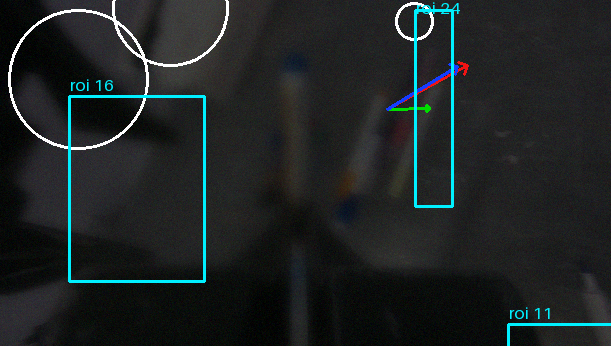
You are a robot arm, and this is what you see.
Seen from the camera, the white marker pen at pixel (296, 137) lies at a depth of 12.4 centimeters.
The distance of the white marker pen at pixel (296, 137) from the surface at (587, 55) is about 28.2 centimeters.
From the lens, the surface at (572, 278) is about 23.1 centimeters away.
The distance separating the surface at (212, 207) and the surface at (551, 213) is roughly 37.9 centimeters.
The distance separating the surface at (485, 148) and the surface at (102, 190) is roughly 63.4 centimeters.
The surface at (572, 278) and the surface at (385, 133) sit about 19.3 centimeters from each other.
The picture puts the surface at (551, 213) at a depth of 24.5 centimeters.
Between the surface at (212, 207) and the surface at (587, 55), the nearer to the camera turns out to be the surface at (587, 55).
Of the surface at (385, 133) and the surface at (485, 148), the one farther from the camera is the surface at (385, 133).
